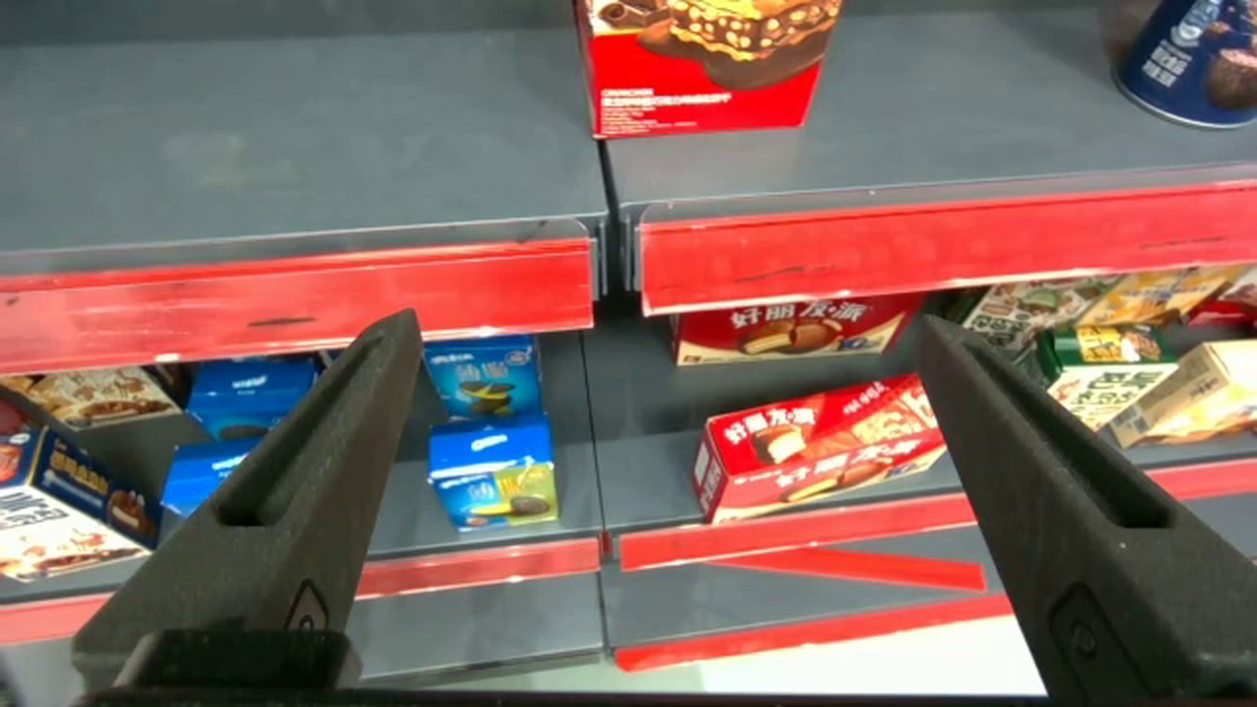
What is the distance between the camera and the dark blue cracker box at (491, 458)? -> about 20.9 in
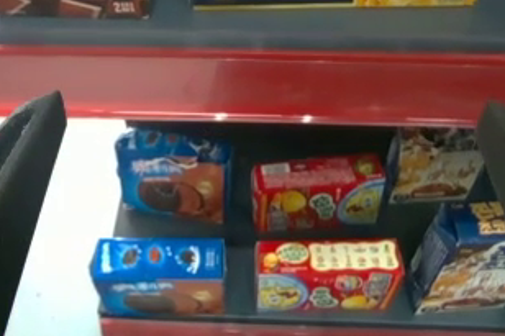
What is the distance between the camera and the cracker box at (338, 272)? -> about 21.0 in
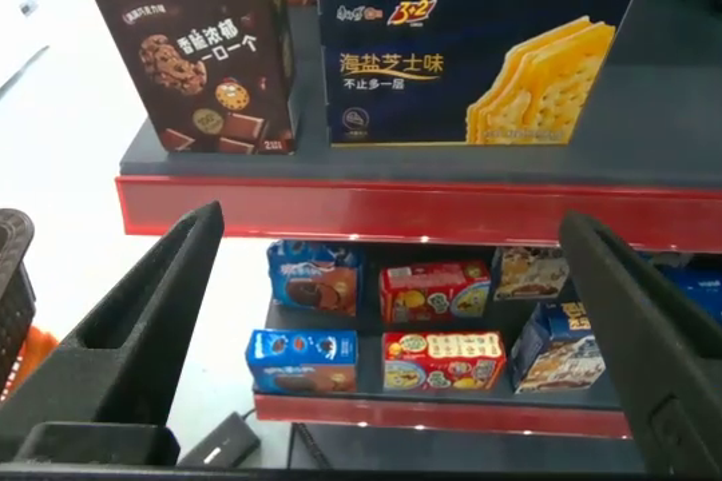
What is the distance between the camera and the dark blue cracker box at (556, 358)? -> about 19.8 in
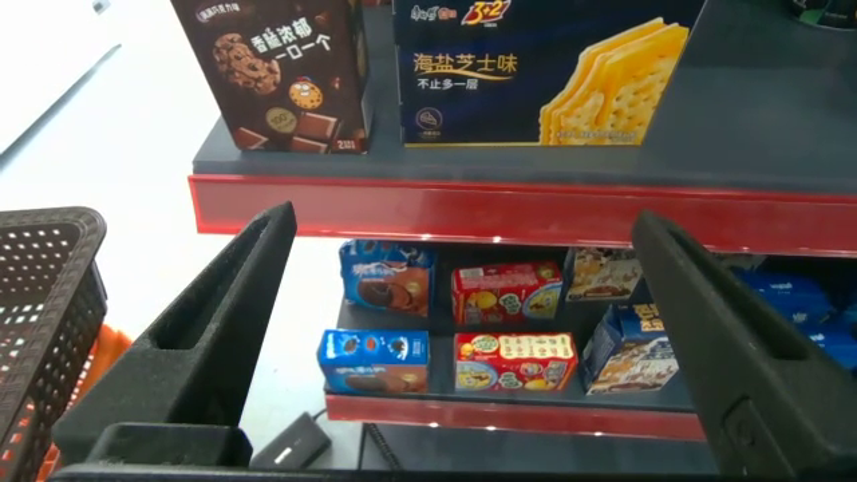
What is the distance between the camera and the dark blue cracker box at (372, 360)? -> about 21.0 in
